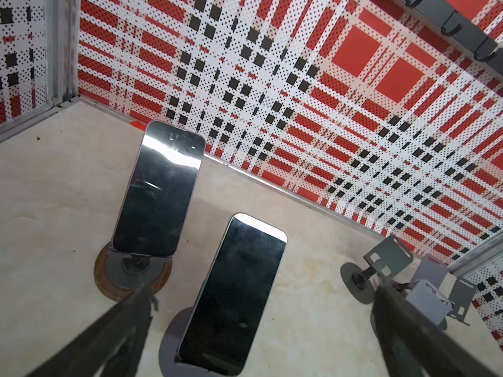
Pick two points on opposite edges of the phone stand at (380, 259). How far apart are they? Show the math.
Physical size: about 14.2 cm
Edges: (349, 291), (400, 240)
Size in pixels = sqrt((400 - 349)^2 + (291 - 240)^2) = 72 px
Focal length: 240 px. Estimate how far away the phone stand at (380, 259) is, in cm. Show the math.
Distance from the camera = focal length * physical size / size in pixels = 240 * 14.2 / 72 = 47.3 cm
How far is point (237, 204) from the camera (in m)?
0.501
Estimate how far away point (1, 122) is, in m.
0.432
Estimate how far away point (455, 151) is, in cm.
58.1
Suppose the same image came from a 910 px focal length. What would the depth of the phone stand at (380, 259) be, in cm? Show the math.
Distance from the camera = focal length * physical size / size in pixels = 910 * 14.2 / 72 = 179.5 cm
